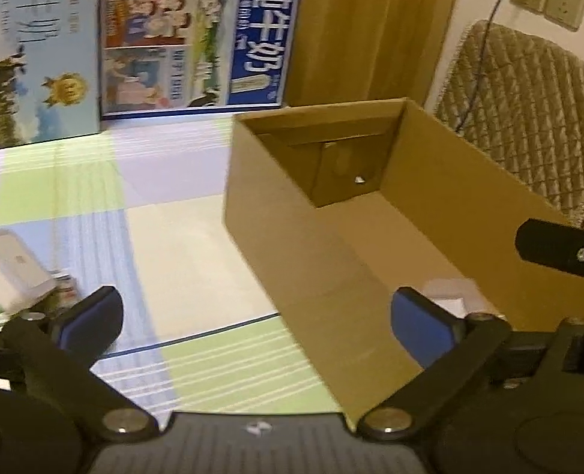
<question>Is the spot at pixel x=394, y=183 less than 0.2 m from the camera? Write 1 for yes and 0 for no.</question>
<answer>0</answer>
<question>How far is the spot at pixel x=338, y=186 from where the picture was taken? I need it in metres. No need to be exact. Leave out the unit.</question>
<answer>0.50</answer>
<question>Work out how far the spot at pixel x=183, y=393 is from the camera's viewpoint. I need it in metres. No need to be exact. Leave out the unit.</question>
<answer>0.31</answer>
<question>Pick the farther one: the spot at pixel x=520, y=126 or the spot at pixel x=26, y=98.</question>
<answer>spot at pixel x=520, y=126</answer>
